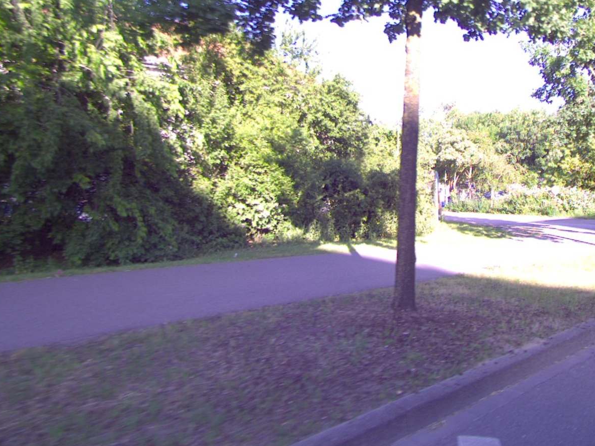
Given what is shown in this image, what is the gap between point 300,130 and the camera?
17.0m

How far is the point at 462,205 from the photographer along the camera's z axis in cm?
3989

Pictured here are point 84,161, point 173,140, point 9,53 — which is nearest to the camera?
point 9,53

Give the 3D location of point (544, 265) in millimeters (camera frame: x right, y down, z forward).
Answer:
(4826, 805, 9445)

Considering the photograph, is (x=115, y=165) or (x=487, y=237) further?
(x=487, y=237)

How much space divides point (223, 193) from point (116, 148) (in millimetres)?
3348

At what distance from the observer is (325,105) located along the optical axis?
53.5 ft

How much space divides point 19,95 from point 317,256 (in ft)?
18.9

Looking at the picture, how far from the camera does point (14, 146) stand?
31.2 ft

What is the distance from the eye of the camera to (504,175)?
44.2m

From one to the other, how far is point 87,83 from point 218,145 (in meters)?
4.27

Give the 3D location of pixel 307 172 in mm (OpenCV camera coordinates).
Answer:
(306, -1455, 14749)

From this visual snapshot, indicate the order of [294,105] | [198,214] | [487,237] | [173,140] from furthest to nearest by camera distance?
[294,105] > [487,237] > [198,214] > [173,140]

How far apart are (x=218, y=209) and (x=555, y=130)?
8713 millimetres

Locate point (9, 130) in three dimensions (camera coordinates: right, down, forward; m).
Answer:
(-5.19, -1.62, 9.47)

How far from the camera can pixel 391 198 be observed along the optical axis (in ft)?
55.3

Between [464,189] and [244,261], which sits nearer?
[244,261]

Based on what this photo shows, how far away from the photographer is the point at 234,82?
16.6 metres

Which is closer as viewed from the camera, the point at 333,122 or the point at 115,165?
the point at 115,165

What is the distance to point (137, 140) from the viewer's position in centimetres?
931

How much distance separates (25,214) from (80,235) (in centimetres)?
113

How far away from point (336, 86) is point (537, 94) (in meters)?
6.83

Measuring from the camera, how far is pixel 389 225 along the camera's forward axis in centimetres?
1658
